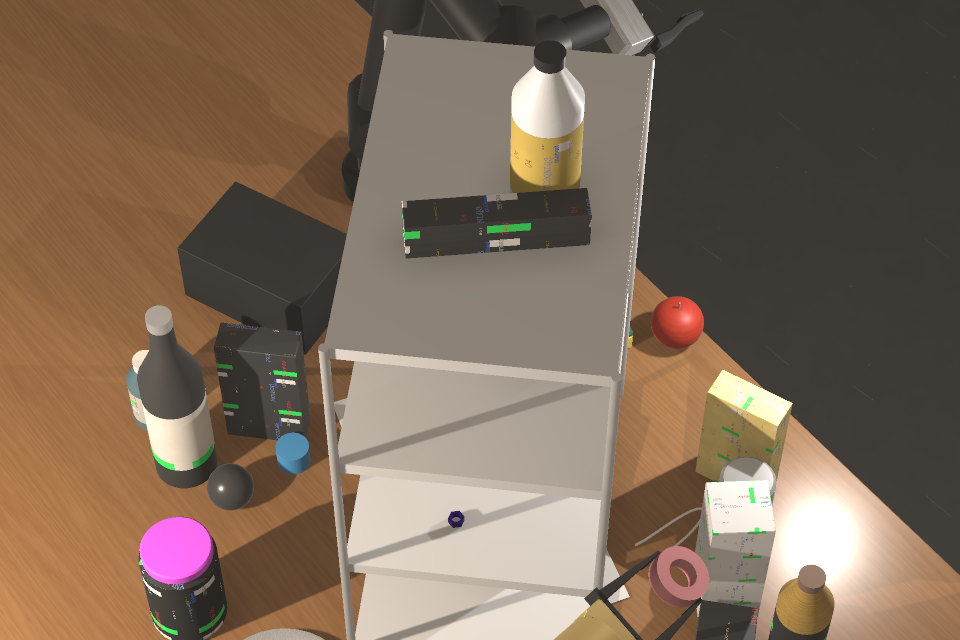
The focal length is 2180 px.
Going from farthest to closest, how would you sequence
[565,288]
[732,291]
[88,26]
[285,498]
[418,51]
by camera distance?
[732,291], [88,26], [285,498], [418,51], [565,288]

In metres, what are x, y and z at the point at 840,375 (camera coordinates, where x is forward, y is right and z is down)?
(3.783, 0.626, 0.096)

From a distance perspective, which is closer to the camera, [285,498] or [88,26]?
[285,498]

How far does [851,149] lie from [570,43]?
5.363ft

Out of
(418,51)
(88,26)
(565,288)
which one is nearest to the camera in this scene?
(565,288)

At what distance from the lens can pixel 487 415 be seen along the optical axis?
2235mm

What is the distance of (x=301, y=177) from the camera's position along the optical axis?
9.740 ft

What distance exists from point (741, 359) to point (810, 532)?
1.186 metres

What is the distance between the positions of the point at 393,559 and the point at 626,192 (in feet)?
1.634

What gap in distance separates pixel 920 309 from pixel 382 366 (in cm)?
182.7

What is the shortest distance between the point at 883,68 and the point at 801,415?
0.845 metres

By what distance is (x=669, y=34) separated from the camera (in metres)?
2.650

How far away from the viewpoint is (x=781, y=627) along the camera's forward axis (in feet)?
8.005

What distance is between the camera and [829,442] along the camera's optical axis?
12.135 feet

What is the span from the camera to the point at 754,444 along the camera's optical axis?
257.1 cm

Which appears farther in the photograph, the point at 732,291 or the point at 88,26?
the point at 732,291

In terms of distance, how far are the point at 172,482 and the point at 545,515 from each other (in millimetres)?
522

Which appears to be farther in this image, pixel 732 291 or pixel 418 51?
pixel 732 291

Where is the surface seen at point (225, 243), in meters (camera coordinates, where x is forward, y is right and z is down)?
(2.771, -0.324, -0.097)

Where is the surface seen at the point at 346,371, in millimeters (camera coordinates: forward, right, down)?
(2774, -170, 66)

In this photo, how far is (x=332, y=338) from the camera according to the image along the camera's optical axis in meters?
2.047

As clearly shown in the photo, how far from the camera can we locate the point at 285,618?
256.1cm

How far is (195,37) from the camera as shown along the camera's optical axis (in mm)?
3127
